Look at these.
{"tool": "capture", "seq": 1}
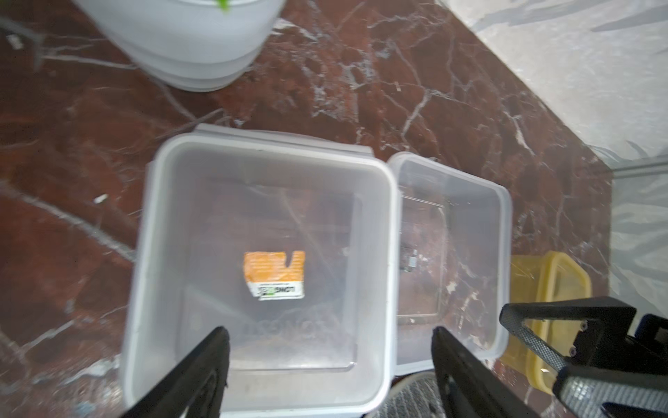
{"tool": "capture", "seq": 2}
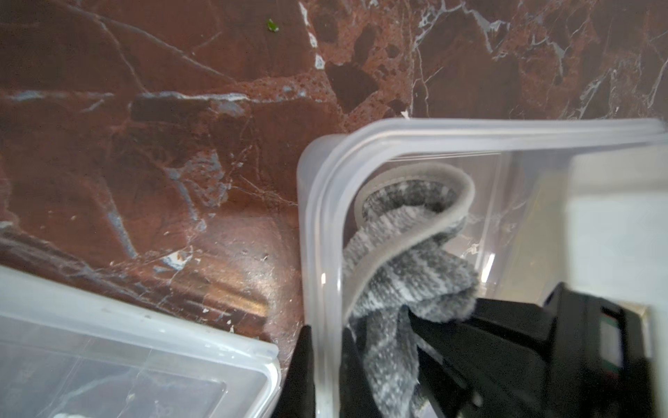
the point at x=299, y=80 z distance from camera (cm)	12.0
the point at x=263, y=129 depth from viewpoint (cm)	11.9
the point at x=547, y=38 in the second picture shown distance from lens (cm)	17.7
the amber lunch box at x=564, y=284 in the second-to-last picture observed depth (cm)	33.5
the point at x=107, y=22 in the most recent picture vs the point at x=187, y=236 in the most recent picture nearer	point at x=107, y=22 in the most recent picture
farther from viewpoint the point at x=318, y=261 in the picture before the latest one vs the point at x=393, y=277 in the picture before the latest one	point at x=318, y=261 in the picture before the latest one
